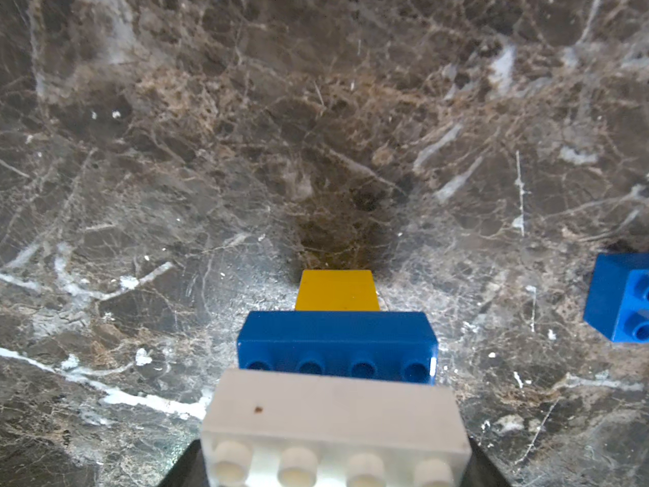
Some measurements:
Distance of the surface at column 72, row 365 from the lens? Say it as you would aloud.
=> eighteen centimetres
From the camera, how far is the surface at column 397, row 470? Say it as you would aloud.
=> eight centimetres
how far away is the surface at column 517, row 145 from the surface at column 351, row 106
Say it as you would aloud.
=> seven centimetres
Are the camera and the surface at column 517, row 145 separated by more than 20 centimetres? (Y/N)
=> N
Quick one: depth of the surface at column 28, row 290? Say it as you would aloud.
=> seventeen centimetres
